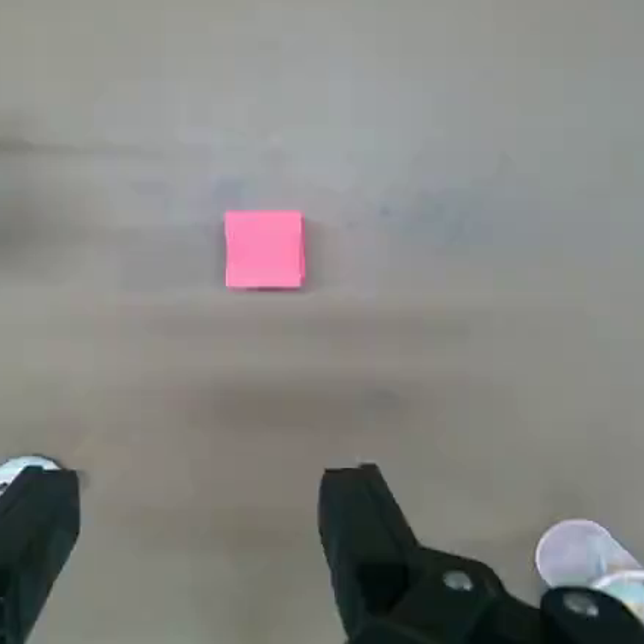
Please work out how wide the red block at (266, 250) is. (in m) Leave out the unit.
0.063
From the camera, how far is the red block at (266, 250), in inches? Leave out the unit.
17.8
